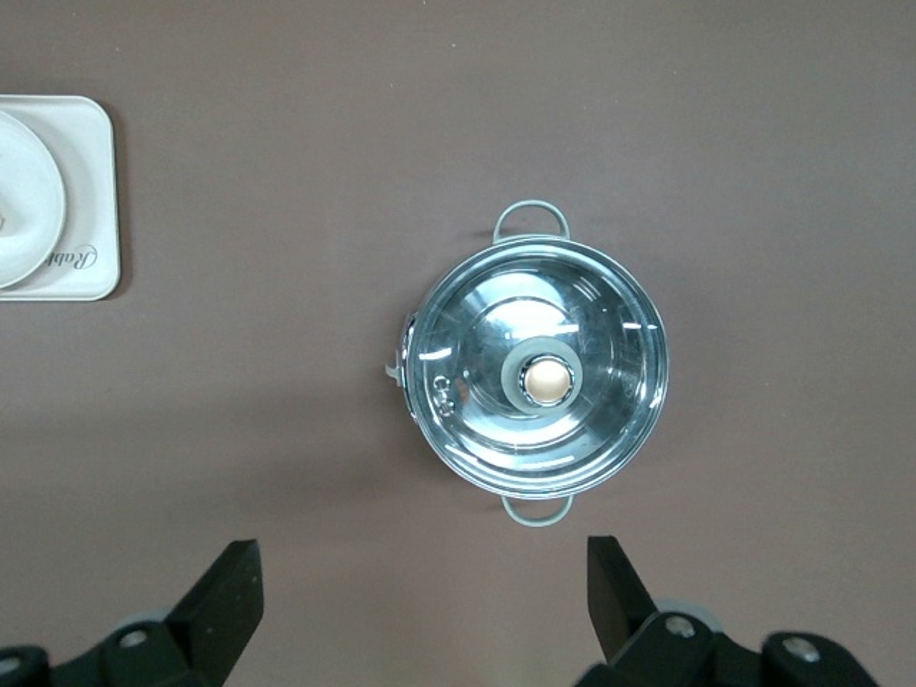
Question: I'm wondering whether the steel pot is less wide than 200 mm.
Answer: No

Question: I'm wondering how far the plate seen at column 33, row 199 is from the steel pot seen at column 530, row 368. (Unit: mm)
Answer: They're about 575 mm apart.

